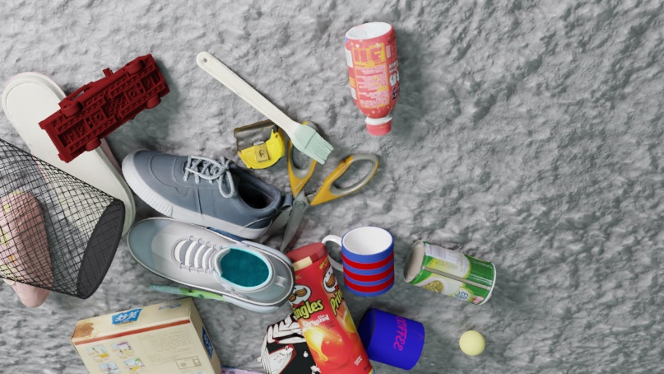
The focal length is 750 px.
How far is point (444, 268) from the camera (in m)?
1.089
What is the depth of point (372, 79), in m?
0.925
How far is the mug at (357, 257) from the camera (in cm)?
112.1
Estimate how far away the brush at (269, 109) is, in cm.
99.2
